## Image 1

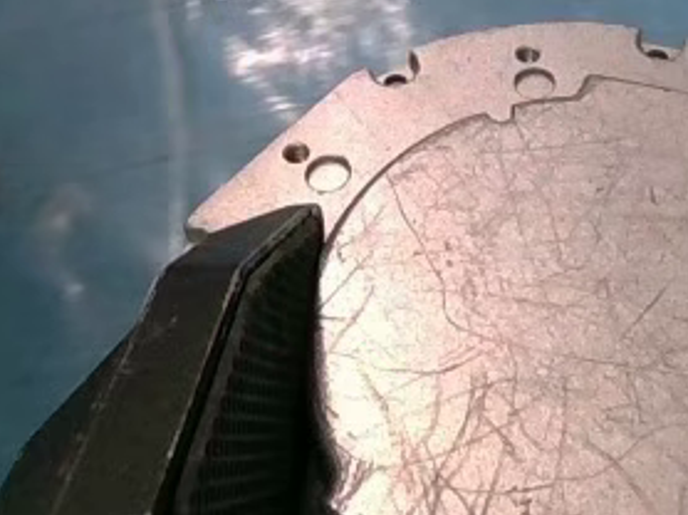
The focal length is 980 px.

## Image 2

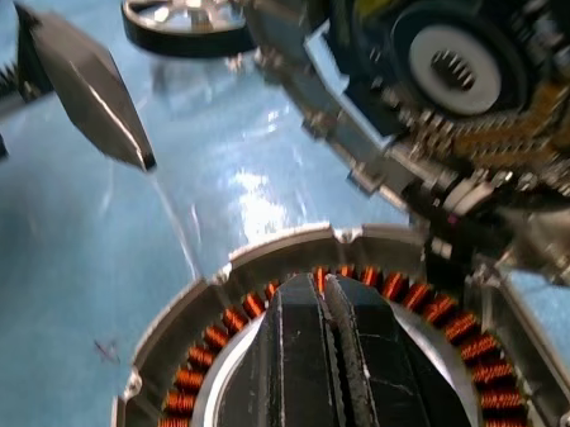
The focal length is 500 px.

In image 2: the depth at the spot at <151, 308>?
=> About 17.3 cm.
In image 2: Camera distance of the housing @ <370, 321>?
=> About 7.7 cm.
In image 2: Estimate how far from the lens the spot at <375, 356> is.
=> About 6.8 cm.
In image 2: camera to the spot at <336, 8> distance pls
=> About 8.9 cm.
